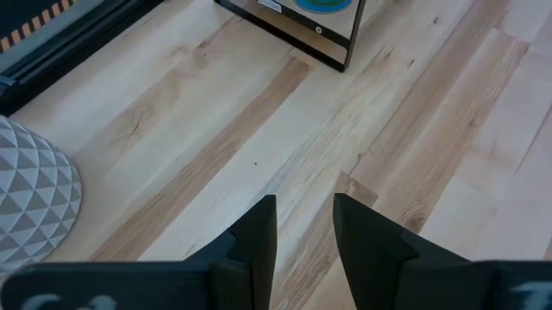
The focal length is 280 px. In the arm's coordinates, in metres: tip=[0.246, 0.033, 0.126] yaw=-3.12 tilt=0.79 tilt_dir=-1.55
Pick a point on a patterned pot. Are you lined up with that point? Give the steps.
Patterned pot: pixel (39, 175)
Going straight down, the gripper lands at: (291, 251)
Offset right in the picture ~ -0.196 m
Offset up in the picture ~ 0.049 m
Picture right, in the arm's axes = (cos(yaw), sin(yaw)) = (cos(-3.12), sin(-3.12)) = (-1.000, -0.022)
Picture up, in the arm's axes = (-sin(yaw), cos(yaw)) = (0.022, -1.000)
Move = offset right * picture right + offset up * picture up = -0.196 * (-1.000, -0.022) + 0.049 * (0.022, -1.000) = (0.197, -0.045) m
Target = tip + move = (0.246, 0.033) + (0.197, -0.045) = (0.443, -0.012) m
Distance to move = sqrt(0.197**2 + (-0.045)**2) = 0.202 m
Lined up (within 0.02 m)? 0.202 >= 0.02, so no
